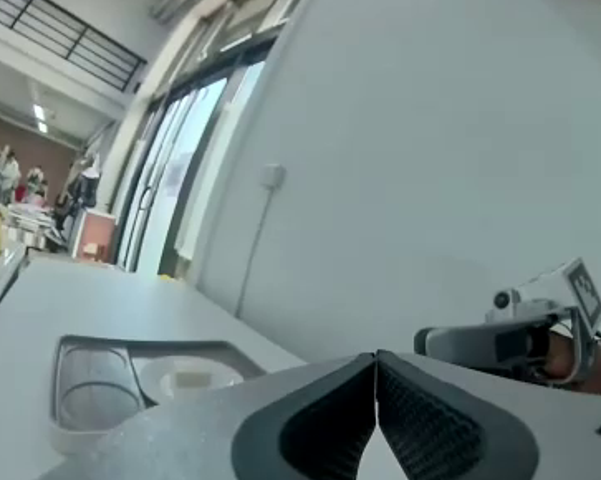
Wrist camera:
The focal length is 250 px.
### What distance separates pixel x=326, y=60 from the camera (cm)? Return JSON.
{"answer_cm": 97.8}

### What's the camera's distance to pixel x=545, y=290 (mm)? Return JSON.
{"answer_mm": 160}

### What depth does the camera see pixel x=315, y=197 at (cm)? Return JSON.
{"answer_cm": 84.0}

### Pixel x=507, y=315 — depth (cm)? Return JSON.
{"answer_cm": 19.0}

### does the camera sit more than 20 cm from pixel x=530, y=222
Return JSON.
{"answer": true}

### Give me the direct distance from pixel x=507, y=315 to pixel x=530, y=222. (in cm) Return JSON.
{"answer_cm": 42.4}

